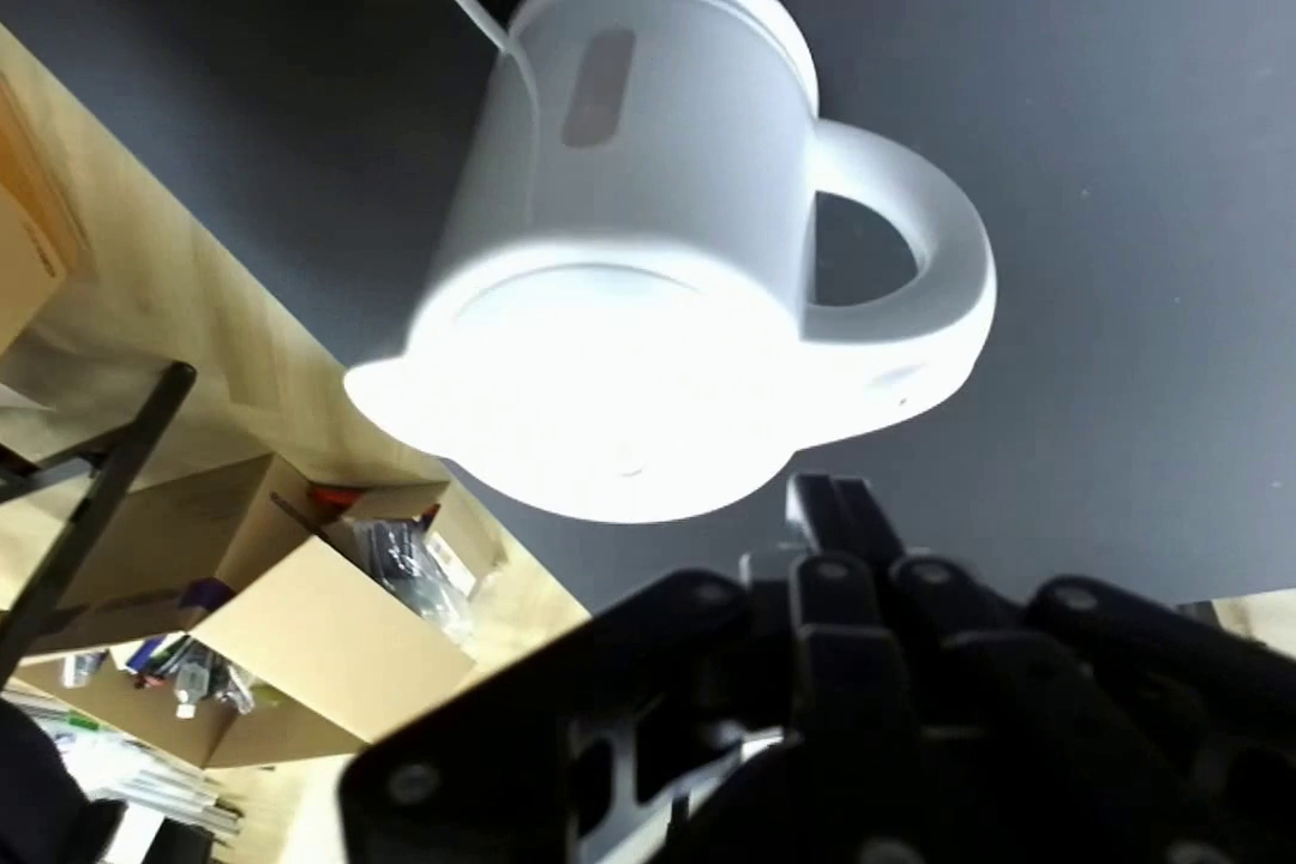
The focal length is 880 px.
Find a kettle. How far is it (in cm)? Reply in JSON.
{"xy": [646, 265], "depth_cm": 22.4}
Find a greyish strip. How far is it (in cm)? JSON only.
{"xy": [598, 89], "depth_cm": 26.3}
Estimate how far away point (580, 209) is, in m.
0.227
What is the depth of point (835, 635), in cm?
10.5
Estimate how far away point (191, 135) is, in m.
0.411
